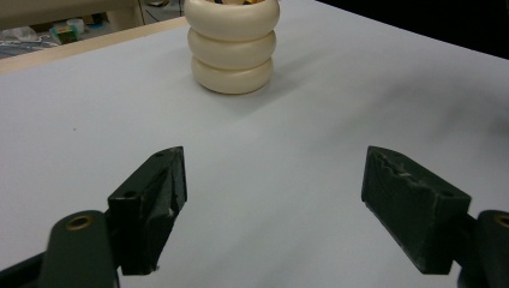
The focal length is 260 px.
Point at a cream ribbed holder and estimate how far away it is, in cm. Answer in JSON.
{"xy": [231, 35], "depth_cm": 25.7}
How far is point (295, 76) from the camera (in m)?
0.356
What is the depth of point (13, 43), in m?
1.783
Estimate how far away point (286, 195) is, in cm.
21.9
